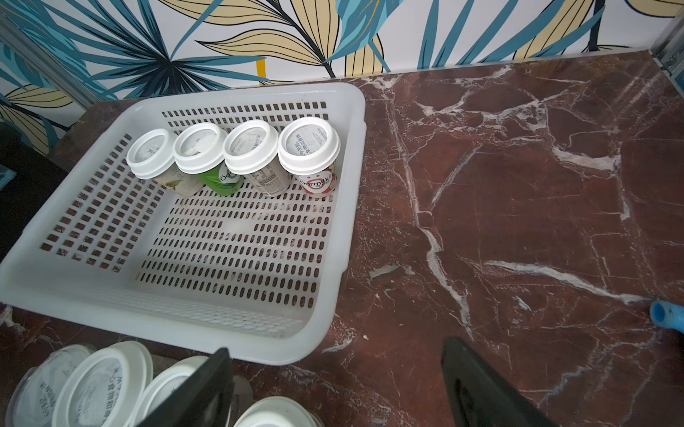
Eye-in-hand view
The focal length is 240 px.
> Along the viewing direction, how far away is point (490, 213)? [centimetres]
28.6 cm from the camera.
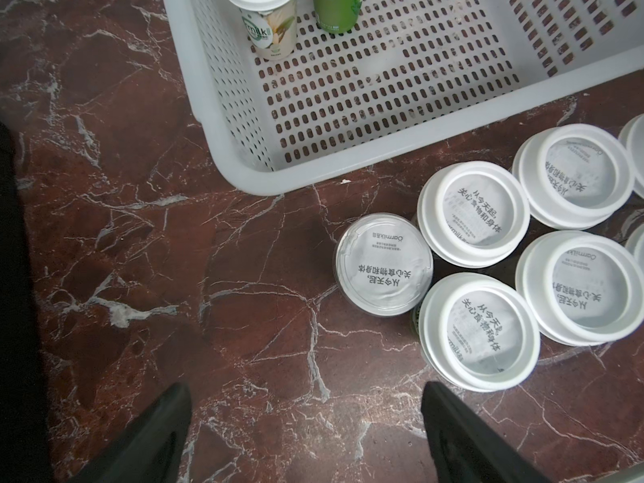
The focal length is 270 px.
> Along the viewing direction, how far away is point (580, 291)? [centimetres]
19.8 cm from the camera.
